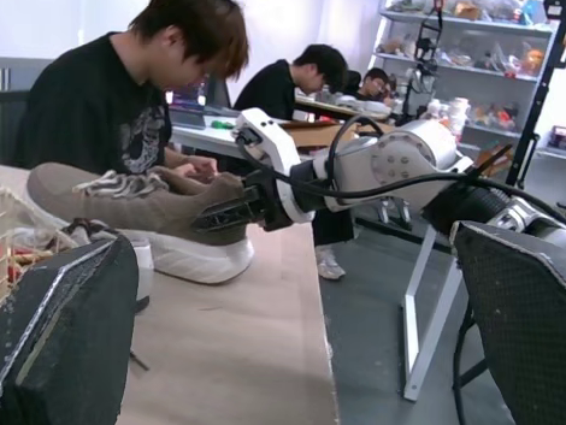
Give the depth of pixel <276, 277> relative to the camera. (in cm)

52cm

What is the true 3D distance from pixel <276, 277> to pixel <204, 279>? (in cm)

9cm

Taking pixel <243, 346> as the closer one, how much farther is pixel <204, 279>? (in cm)

8cm

Give me the range from the camera to pixel <251, 282>. (in cm)

50cm

